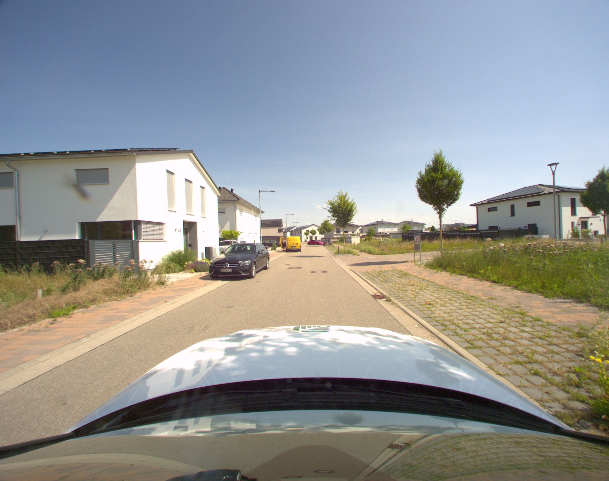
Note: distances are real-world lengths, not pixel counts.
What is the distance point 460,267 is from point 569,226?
110 feet

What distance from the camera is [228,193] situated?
27.2 m

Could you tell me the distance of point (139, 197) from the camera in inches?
424

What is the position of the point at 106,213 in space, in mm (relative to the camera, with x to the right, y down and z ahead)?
(-9500, -1198, 10698)

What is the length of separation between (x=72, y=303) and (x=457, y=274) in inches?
439

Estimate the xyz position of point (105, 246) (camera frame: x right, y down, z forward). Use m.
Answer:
(-7.87, 0.26, 8.83)

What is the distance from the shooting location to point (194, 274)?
10520 millimetres

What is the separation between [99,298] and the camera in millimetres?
5664

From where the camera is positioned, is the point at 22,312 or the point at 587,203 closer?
the point at 22,312

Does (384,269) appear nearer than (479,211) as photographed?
Yes

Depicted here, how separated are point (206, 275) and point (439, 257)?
34.9 feet

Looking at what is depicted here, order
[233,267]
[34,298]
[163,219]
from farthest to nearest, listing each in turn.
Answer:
[163,219], [233,267], [34,298]

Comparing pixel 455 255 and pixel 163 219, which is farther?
pixel 163 219

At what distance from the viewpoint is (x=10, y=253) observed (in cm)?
831

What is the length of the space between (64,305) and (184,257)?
23.9ft

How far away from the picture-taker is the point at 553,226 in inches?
1145

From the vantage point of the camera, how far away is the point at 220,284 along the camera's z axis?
26.7 feet

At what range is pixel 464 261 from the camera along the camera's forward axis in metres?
8.59

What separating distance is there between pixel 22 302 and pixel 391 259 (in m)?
15.5

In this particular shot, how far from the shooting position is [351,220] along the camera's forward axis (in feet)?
68.6

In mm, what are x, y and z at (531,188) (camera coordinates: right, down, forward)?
(32165, -7197, 32875)

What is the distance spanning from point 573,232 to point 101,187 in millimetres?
45235

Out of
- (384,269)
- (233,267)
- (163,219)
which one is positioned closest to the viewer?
(233,267)
